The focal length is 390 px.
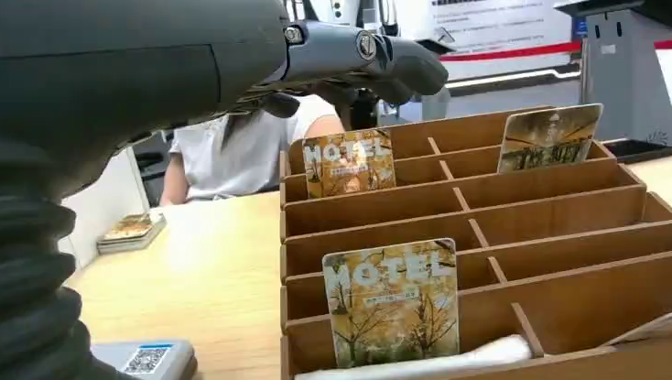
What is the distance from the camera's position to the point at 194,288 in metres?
0.371

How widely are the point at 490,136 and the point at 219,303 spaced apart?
258mm

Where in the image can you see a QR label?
(145, 362)

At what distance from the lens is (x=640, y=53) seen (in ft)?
4.097

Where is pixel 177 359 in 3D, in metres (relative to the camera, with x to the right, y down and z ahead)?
(-0.097, 0.104, 0.240)

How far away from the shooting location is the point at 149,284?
1.282ft

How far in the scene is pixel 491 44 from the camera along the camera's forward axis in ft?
16.860

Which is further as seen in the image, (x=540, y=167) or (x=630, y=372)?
(x=540, y=167)

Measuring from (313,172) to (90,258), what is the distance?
0.362 meters

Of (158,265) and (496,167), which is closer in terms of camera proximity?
(496,167)

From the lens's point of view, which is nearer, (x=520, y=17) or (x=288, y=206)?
(x=288, y=206)

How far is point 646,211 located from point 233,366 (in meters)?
0.264

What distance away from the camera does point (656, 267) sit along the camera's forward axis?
16.4 centimetres

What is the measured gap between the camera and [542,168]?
0.746 ft

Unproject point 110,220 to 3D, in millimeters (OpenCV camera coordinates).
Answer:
(-290, 39, 507)

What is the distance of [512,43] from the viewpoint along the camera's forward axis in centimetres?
512.2

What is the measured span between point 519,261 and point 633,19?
1.471 metres

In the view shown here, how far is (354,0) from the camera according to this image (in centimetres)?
178.2
